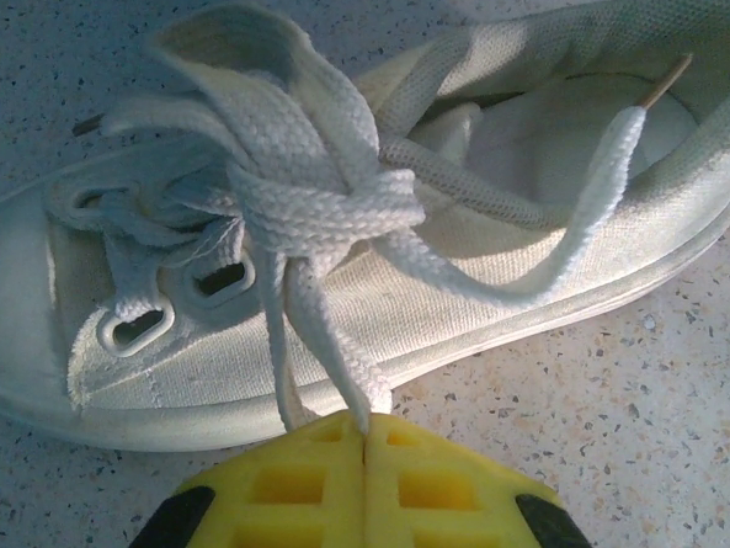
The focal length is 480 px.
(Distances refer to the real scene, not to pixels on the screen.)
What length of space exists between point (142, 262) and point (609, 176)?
0.107 metres

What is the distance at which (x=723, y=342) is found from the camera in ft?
0.526

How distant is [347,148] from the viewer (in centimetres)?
7.9

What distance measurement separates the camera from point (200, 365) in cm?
12.6

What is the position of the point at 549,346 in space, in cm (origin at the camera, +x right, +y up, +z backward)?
(6.3, -2.5, -16.5)

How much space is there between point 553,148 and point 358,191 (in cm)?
9.6

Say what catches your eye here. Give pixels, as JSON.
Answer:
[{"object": "shoe", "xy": [457, 292]}]

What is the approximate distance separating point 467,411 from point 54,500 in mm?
146

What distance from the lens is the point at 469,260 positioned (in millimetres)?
99

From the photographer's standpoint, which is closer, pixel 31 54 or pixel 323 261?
pixel 323 261

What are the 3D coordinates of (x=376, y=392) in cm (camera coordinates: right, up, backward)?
(0.2, -2.5, -10.3)

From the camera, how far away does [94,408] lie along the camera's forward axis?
0.129 metres

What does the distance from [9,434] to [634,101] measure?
23.8 cm

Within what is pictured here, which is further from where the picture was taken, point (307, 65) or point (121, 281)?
point (121, 281)

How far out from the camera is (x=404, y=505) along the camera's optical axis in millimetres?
71

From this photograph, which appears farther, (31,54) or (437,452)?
(31,54)

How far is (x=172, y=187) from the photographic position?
4.66 inches

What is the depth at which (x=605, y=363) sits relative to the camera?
0.162 meters
